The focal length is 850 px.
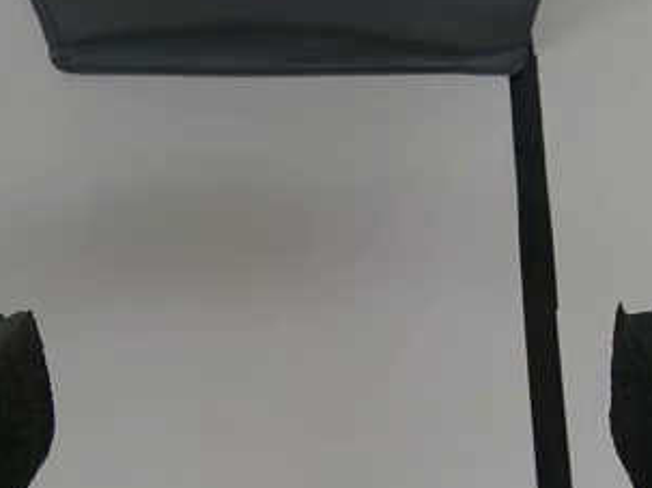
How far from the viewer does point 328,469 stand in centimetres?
42.6

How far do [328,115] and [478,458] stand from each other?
0.745ft

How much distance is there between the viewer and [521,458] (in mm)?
426

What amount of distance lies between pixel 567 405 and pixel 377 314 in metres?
0.113

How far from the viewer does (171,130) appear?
52.2 cm

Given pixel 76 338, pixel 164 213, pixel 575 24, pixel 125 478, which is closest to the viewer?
pixel 125 478

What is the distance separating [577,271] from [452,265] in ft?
0.235

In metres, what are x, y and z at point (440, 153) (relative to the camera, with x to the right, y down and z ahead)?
(0.069, -0.054, 0.511)

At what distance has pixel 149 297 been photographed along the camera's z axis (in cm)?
47.2

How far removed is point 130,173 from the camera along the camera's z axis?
509 mm

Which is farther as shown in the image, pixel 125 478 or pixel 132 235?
pixel 132 235

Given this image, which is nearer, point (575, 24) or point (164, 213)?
point (164, 213)

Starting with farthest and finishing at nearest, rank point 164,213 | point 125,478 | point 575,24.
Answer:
point 575,24 → point 164,213 → point 125,478

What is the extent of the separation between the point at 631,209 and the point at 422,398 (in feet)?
0.567

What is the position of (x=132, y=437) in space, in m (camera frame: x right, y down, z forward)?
(-0.098, 0.099, 0.437)

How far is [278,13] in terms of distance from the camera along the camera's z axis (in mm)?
492

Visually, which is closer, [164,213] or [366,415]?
[366,415]

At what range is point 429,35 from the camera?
512 millimetres

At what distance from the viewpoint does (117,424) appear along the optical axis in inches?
17.32

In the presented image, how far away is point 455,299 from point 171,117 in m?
0.206

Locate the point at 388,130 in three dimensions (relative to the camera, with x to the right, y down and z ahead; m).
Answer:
(0.039, -0.069, 0.519)

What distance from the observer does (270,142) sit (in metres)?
0.517

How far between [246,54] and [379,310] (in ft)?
0.592
